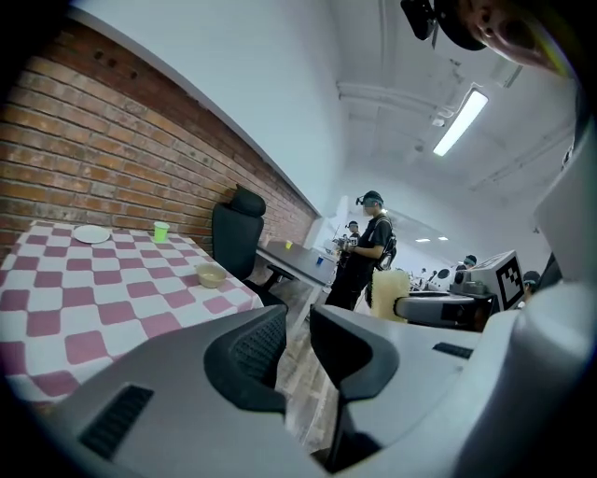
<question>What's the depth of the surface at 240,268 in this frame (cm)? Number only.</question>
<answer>102</answer>
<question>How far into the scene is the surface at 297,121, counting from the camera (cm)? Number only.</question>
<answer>98</answer>
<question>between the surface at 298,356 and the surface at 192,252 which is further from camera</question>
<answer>surface at 298,356</answer>
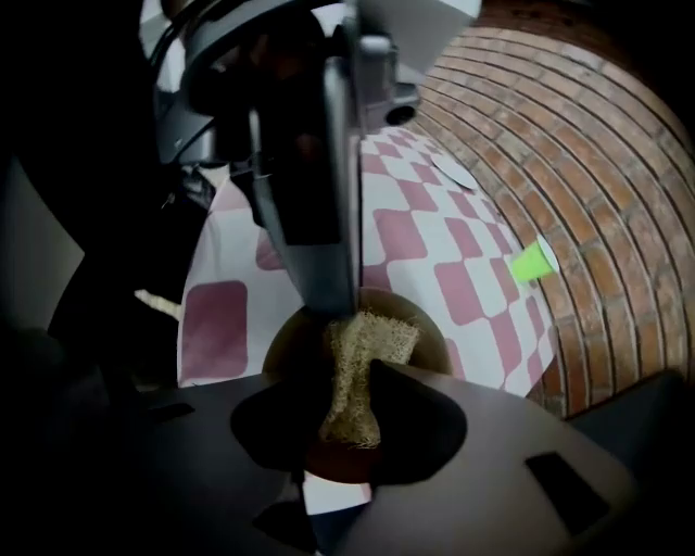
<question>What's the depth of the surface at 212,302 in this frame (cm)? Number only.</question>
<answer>13</answer>
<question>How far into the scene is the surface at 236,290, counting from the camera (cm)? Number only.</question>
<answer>14</answer>
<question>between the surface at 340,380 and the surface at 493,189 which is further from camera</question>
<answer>surface at 493,189</answer>
